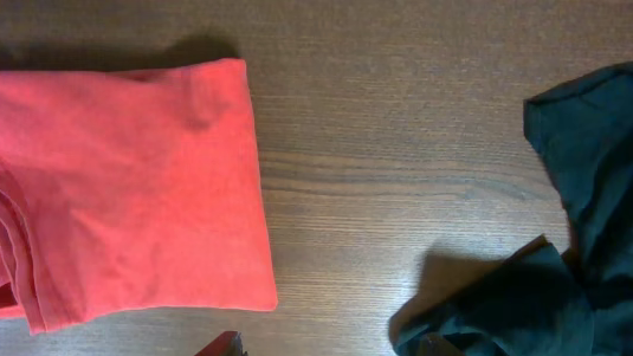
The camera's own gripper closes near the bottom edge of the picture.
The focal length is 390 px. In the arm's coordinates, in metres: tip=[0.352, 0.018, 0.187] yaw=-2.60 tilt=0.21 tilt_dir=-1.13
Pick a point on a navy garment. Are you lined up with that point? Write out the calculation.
Navy garment: at (586, 337)
Spot straight below the gripper: (325, 200)
Offset right in the image ≈ 0.182 m
Offset up in the image ≈ -0.089 m
Image right, in the arm's axes = (cos(yaw), sin(yaw)) = (cos(-2.60), sin(-2.60)) = (-0.857, -0.516)
Image up, in the arm's axes = (-sin(yaw), cos(yaw)) = (0.516, -0.857)
Move = offset right × image right + offset up × image up = 0.182 × (-0.857, -0.516) + (-0.089) × (0.516, -0.857) = (-0.202, -0.018) m
New position = tip + move = (0.352, 0.018) + (-0.202, -0.018) = (0.150, 0.000) m
Distance to move = √((-0.202)² + (-0.018)²) = 0.203 m
Lined up (within 0.02 m)? 0.203 ≥ 0.02, so no
